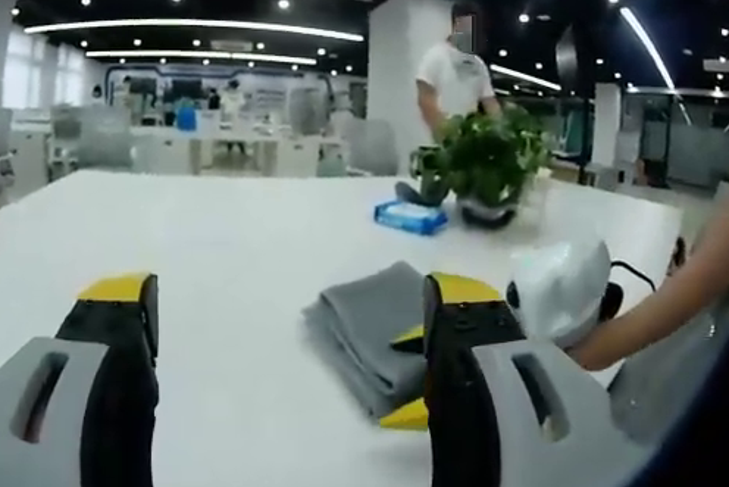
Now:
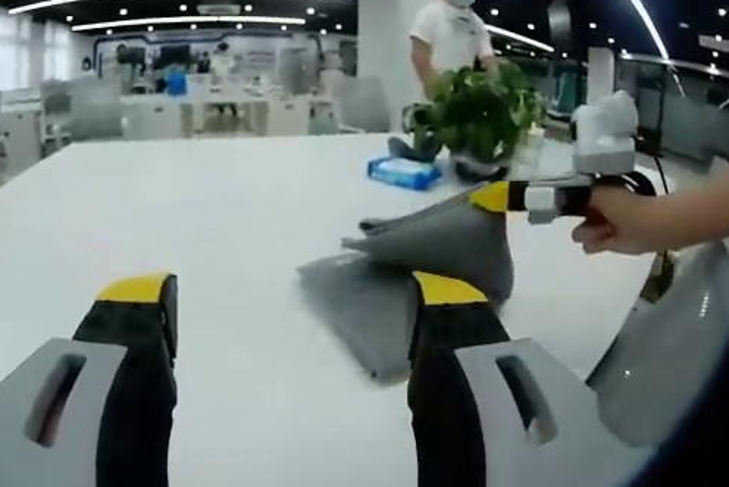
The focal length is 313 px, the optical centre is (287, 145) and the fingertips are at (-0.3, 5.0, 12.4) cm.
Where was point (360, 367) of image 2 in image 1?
[359, 404]
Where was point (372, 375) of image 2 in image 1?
[369, 413]
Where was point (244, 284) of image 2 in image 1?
[248, 321]
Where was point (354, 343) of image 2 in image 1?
[354, 381]
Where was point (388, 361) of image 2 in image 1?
[386, 394]
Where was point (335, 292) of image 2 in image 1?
[338, 331]
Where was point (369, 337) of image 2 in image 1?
[370, 371]
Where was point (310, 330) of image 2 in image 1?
[312, 369]
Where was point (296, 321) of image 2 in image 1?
[298, 359]
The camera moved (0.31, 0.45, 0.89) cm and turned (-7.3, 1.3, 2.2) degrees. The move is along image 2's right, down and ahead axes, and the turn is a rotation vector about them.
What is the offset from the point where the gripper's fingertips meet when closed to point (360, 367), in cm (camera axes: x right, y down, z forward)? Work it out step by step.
Match in image 1: (359, 404)
Lens distortion: too large to triangulate
Depth ≈ 21.9 cm
Right of the camera ≈ 6.5 cm
Down from the camera ≈ 19.6 cm
Offset = (right, down, depth) - fingertips = (6.5, 19.6, 21.9) - (-0.3, 5.0, 12.4) = (6.8, 14.6, 9.5) cm
Between the fingers? no
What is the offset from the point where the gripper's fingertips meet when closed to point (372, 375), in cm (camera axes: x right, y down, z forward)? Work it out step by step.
Match in image 1: (369, 413)
Lens distortion: too large to triangulate
Depth ≈ 20.8 cm
Right of the camera ≈ 7.3 cm
Down from the camera ≈ 19.9 cm
Offset = (right, down, depth) - fingertips = (7.3, 19.9, 20.8) - (-0.3, 5.0, 12.4) = (7.6, 14.9, 8.4) cm
Between the fingers? no
